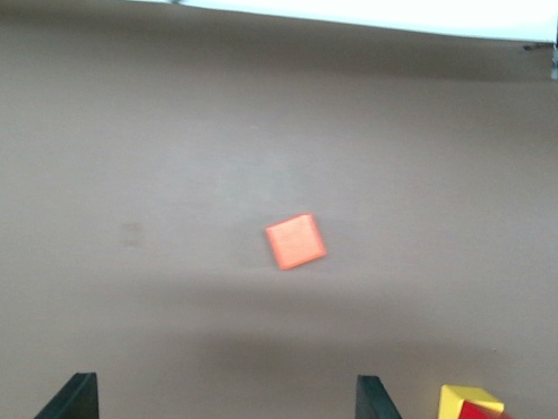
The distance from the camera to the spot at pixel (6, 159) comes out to 0.507m.
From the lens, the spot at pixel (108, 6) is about 0.520m away.
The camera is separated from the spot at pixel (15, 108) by 0.510m.
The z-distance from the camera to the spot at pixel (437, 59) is 0.538m.
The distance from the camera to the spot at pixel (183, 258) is 0.517m.
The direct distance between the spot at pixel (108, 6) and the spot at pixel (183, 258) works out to 0.317m.
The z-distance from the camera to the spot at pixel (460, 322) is 0.531m.
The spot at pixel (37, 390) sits 0.502m from the camera.
